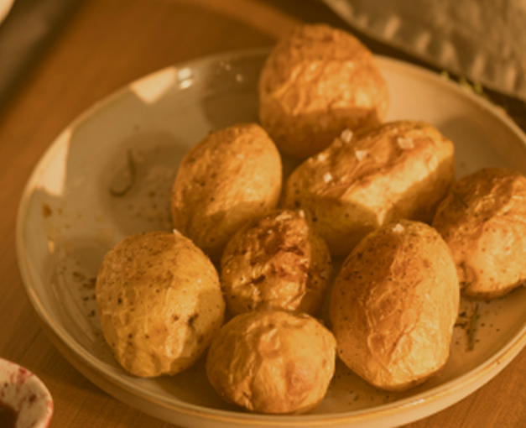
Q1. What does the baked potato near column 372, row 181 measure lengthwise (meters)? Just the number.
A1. 0.070

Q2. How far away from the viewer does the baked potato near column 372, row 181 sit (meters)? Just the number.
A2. 0.336

